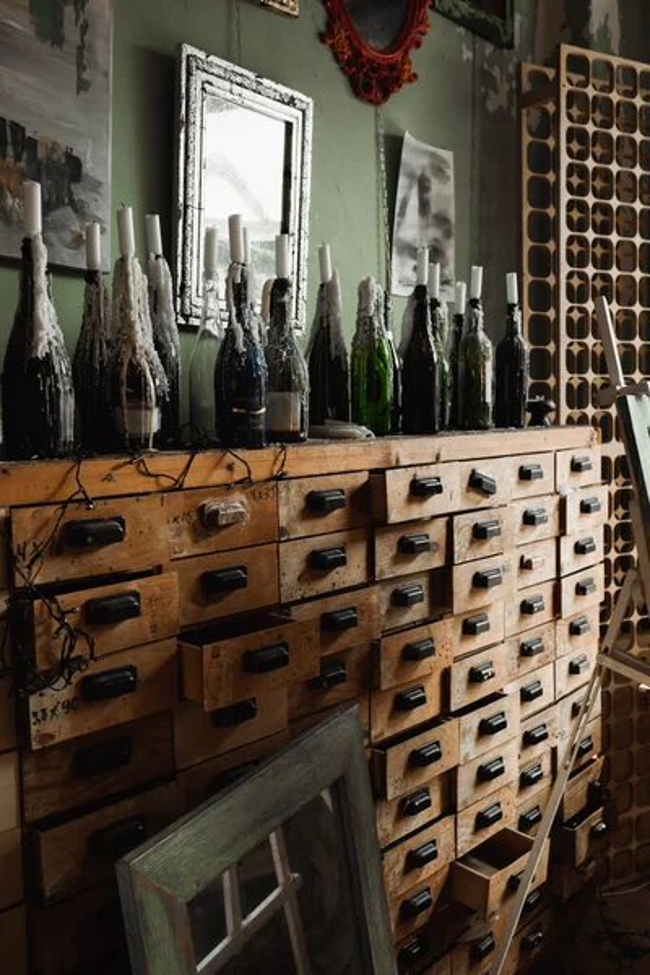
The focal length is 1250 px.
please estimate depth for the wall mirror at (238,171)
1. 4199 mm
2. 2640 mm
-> 2.
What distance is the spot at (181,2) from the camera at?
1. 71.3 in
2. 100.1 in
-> 2.
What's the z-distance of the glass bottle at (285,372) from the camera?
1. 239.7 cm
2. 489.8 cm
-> 1.
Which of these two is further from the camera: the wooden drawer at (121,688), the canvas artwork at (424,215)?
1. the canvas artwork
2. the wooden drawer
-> 1.
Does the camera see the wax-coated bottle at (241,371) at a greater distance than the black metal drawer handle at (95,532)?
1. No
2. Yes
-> 2.
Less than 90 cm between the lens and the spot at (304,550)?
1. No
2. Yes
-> 1.
